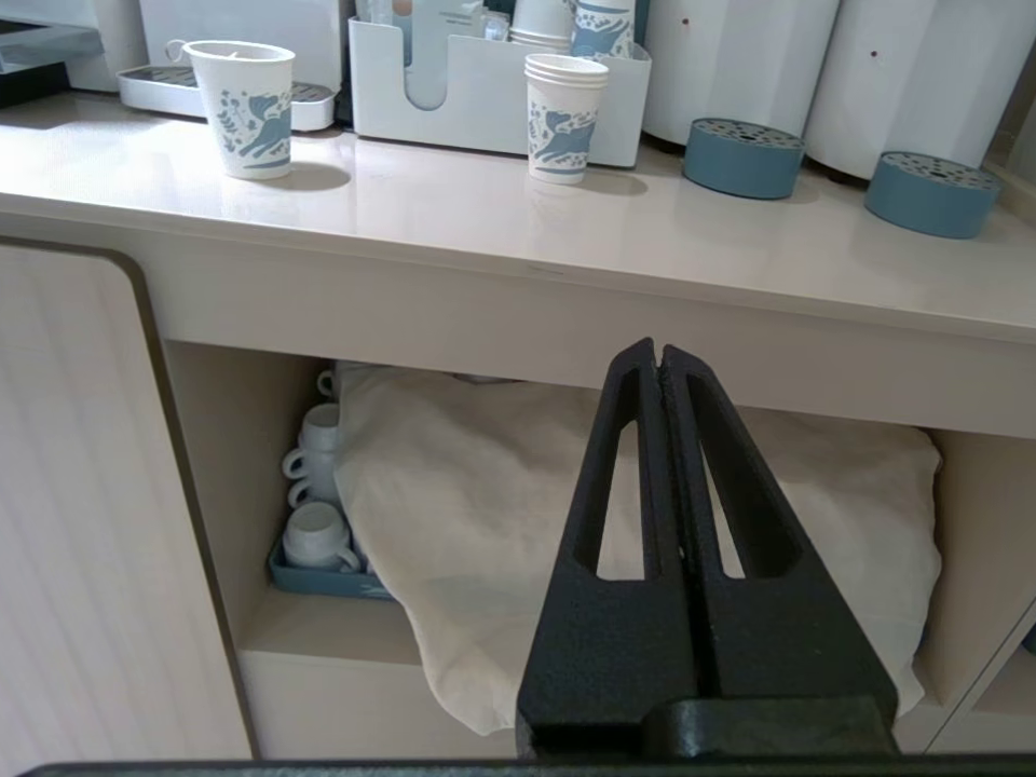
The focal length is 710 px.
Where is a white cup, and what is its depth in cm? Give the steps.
Location: (566, 79)
Endpoints: (528, 114), (595, 125)
Size in the image = sqrt((595 - 528)^2 + (125 - 114)^2) = 68 px
True size: about 6.0 cm
Depth = focal length * true size / size in the image = 710 * 6.0 / 68 = 62.6 cm
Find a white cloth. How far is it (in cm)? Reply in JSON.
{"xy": [460, 451], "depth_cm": 79.3}
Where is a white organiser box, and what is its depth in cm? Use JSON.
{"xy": [479, 117], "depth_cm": 68.5}
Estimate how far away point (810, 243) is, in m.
0.620
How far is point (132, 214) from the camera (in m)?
0.482
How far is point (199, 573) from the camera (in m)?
0.657
